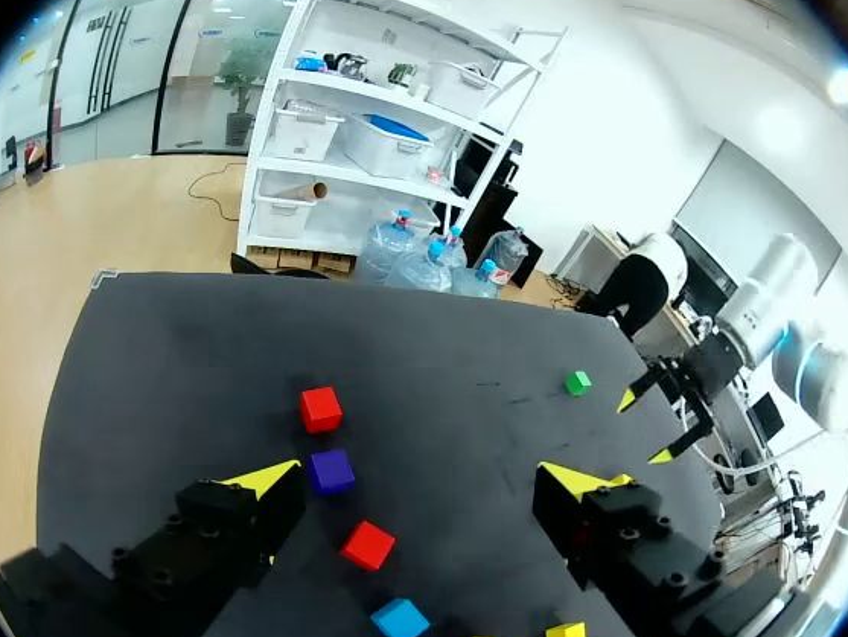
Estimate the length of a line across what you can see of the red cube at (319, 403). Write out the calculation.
True span ≈ 4.1 cm
Endpoints: (316, 388), (325, 432)
Apparent span = √((325 - 316)² + (432 - 388)²) = 45 px
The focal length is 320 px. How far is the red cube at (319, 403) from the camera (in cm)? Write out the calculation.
Distance from the camera = focal length × true span / apparent span = 320 × 4.1 / 45 = 29.2 cm
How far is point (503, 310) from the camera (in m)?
0.580
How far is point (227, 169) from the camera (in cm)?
203.7
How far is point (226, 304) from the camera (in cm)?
33.3
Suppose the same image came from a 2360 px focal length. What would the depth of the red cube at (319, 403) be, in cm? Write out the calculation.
Distance from the camera = focal length × true span / apparent span = 2360 × 4.1 / 45 = 215.0 cm
